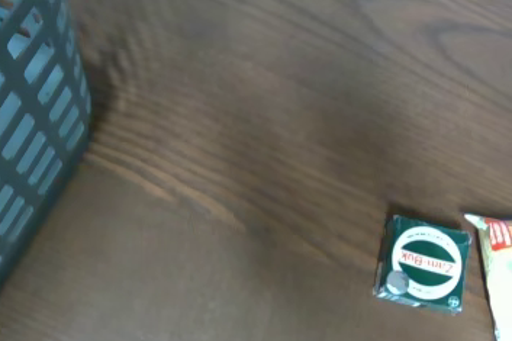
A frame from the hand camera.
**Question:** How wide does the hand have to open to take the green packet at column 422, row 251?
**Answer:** About 6 cm.

